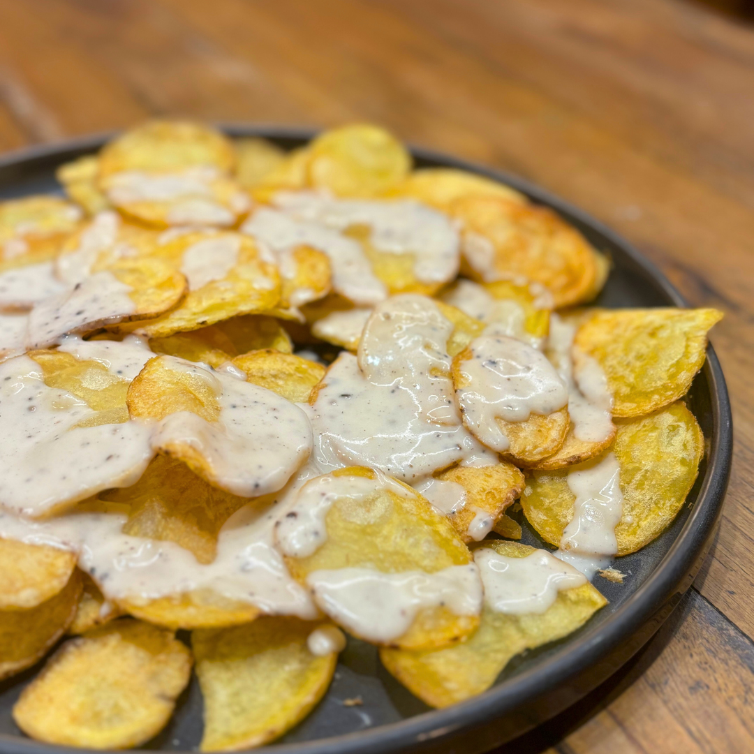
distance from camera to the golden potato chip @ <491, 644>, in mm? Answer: About 279 millimetres from the camera.
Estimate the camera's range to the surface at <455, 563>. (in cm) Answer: I'd estimate 28.7 centimetres.
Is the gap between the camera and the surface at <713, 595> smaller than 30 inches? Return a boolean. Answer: True
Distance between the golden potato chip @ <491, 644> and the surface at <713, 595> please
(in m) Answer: Best guess: 0.078 metres.
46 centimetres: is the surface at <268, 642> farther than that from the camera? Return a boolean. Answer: False
